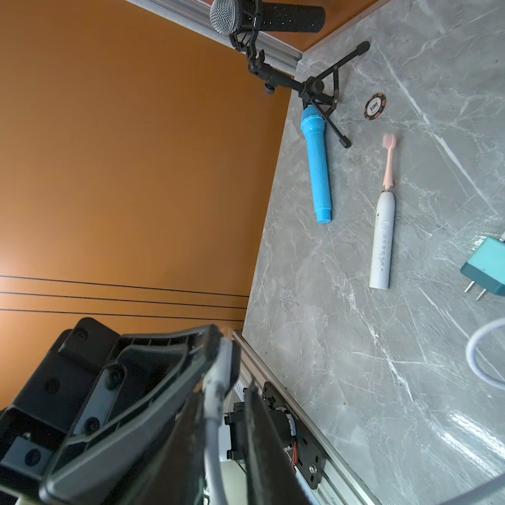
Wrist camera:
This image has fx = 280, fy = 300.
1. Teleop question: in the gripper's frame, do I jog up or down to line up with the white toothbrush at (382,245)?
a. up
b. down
b. down
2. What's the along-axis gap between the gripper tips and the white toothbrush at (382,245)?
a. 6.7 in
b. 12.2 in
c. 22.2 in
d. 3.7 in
b. 12.2 in
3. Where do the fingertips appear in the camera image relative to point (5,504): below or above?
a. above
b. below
a. above
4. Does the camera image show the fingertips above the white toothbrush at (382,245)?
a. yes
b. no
b. no
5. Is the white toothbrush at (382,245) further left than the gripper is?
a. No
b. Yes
a. No
